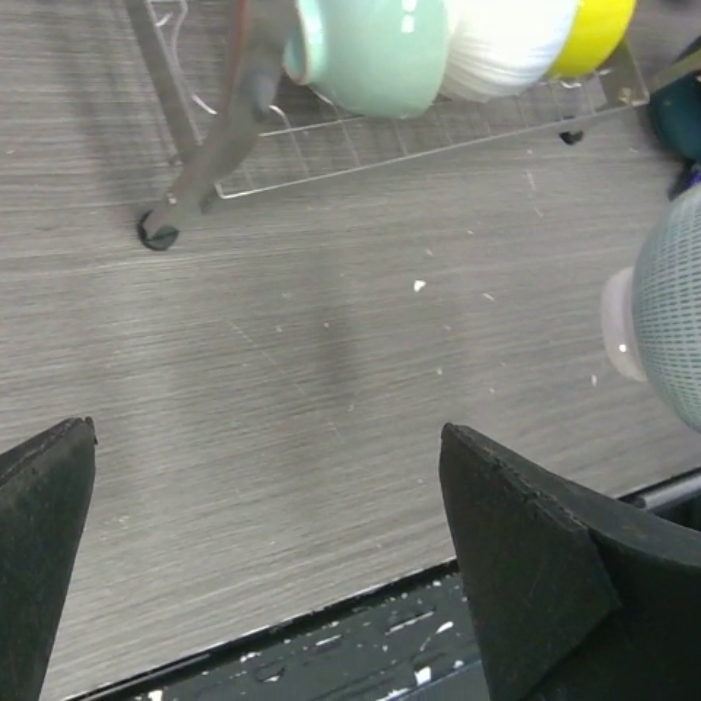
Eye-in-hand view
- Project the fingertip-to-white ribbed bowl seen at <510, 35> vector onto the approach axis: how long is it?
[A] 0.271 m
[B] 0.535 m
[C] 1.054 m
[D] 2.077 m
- [A] 0.271 m
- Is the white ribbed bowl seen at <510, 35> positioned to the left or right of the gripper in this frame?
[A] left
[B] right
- [B] right
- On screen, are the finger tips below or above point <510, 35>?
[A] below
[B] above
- [A] below
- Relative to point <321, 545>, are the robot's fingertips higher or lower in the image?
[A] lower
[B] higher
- [B] higher
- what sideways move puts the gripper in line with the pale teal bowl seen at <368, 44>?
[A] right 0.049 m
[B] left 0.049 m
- [A] right 0.049 m
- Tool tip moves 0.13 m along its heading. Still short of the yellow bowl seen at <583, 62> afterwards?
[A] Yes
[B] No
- [A] Yes
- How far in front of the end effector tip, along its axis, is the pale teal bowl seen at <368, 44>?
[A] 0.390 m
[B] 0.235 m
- [B] 0.235 m
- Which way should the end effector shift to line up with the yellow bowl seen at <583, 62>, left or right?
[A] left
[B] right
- [B] right
